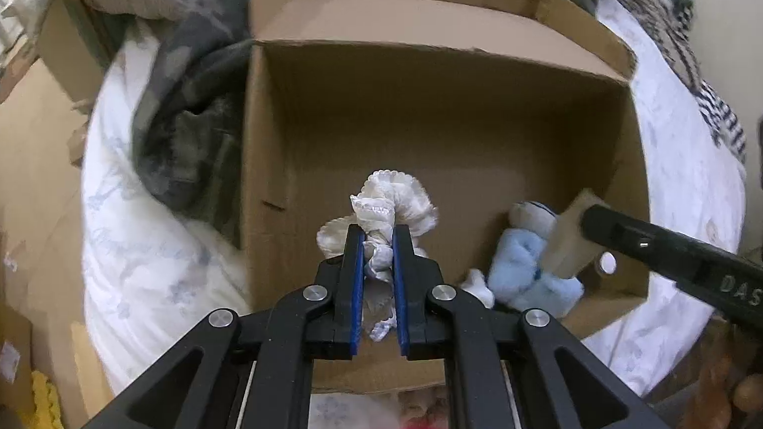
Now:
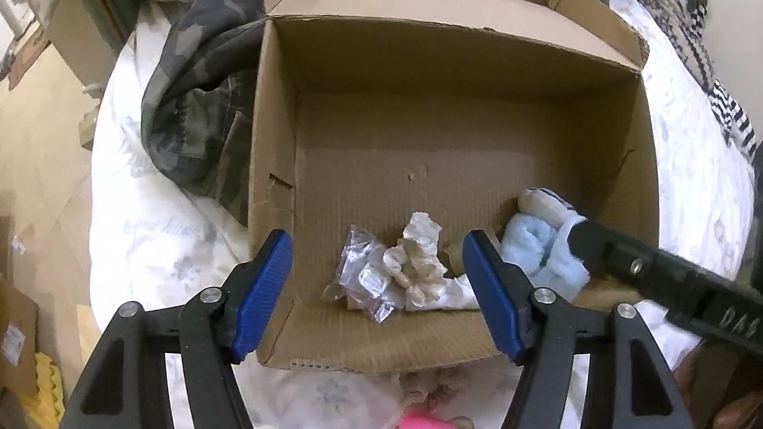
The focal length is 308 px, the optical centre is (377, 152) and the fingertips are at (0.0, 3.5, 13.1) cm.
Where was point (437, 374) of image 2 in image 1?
[434, 390]
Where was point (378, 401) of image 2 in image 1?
[378, 418]
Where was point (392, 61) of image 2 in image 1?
[382, 82]
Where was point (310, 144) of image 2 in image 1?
[301, 168]
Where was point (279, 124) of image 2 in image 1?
[270, 150]
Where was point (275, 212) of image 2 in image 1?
[269, 237]
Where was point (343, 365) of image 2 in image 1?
[341, 387]
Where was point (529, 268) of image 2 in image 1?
[521, 283]
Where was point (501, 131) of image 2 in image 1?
[490, 148]
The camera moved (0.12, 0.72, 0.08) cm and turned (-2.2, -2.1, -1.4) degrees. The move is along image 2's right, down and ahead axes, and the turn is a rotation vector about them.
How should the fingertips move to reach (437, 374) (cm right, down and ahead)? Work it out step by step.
Same point in image 1: (434, 390)
Lens distortion: too large to triangulate
Estimated depth ≈ 19.0 cm
Right of the camera ≈ 4.7 cm
Down from the camera ≈ 17.3 cm
From the fingertips = (right, down, depth) - fingertips = (4.7, 17.3, 19.0) - (0.0, 3.5, 13.1) = (4.7, 13.8, 5.9) cm
Between the fingers? no
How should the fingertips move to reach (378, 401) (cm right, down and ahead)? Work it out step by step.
Same point in image 1: (378, 418)
Lens distortion: too large to triangulate
Estimated depth ≈ 17.7 cm
Right of the camera ≈ 0.1 cm
Down from the camera ≈ 19.0 cm
From the fingertips = (right, down, depth) - fingertips = (0.1, 19.0, 17.7) - (0.0, 3.5, 13.1) = (0.1, 15.5, 4.6) cm
Between the fingers? no
